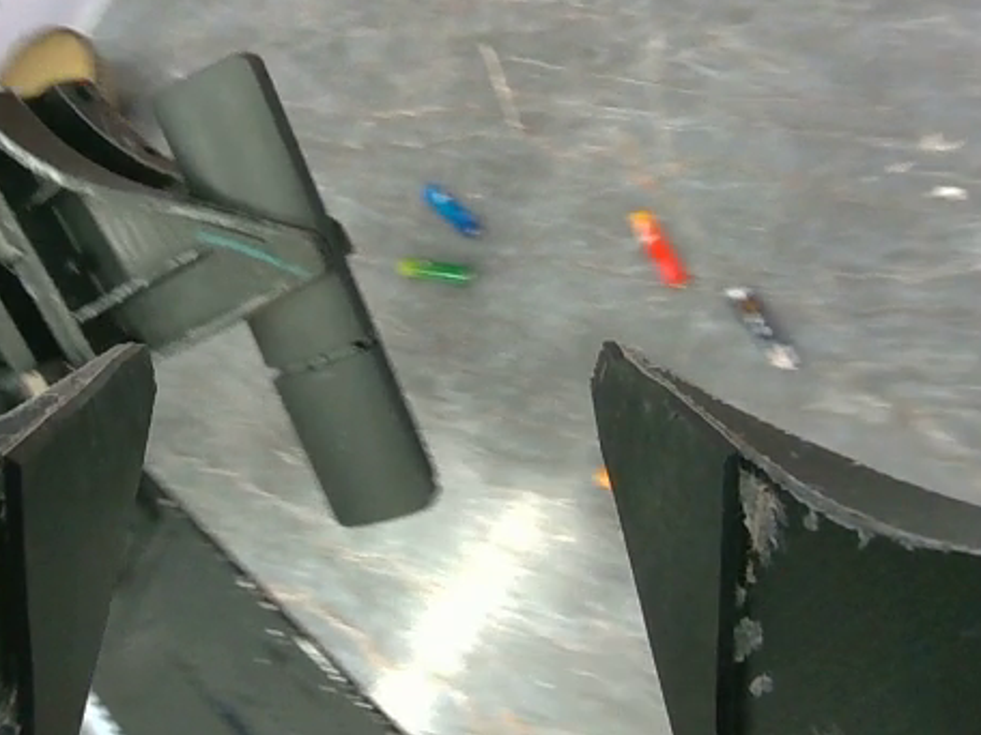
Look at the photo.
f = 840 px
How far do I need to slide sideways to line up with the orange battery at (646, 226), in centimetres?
Measured sideways from the fingers, the position of the orange battery at (646, 226) is 13.7 cm right.

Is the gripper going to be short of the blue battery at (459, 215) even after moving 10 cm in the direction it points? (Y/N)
Y

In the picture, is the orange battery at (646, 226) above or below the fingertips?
The orange battery at (646, 226) appears above the fingertips in the picture.

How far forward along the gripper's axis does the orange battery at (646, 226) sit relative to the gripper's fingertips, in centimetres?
Measured along the approach axis, the fingertips are short of the orange battery at (646, 226) by 19.7 cm.

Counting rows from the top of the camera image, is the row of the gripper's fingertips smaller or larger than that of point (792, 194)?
The row number is larger for the gripper's fingertips.

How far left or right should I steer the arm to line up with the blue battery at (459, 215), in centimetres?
Centering the tool tip on the blue battery at (459, 215) calls for a sideways translation of 4.9 cm right.

